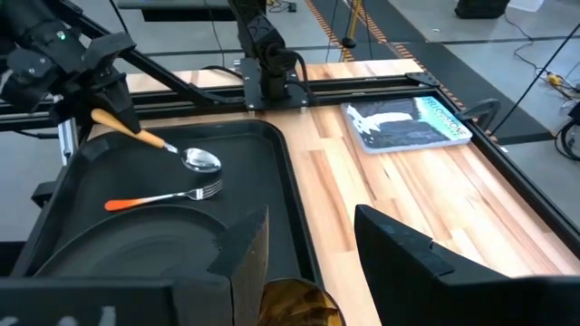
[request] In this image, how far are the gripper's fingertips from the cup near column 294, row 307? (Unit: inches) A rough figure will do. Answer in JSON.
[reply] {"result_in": 8}
